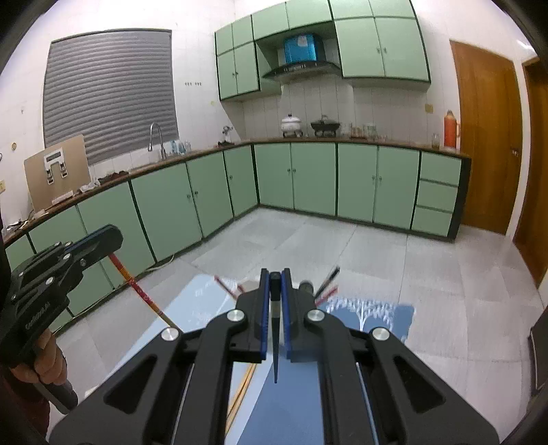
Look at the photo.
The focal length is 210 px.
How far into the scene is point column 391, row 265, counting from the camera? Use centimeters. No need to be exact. Point column 391, row 265 lies at roughly 131 cm from the camera.
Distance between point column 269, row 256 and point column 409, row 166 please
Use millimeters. The direct distance between point column 269, row 256 and point column 409, row 166 works out to 1330 mm.
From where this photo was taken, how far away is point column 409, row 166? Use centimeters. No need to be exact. Point column 409, row 166 lies at roughly 138 cm from the camera.
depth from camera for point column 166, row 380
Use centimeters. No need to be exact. From where the picture was taken, point column 166, row 380 is about 5 cm away.
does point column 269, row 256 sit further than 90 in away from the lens No.
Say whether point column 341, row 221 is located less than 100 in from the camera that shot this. Yes.
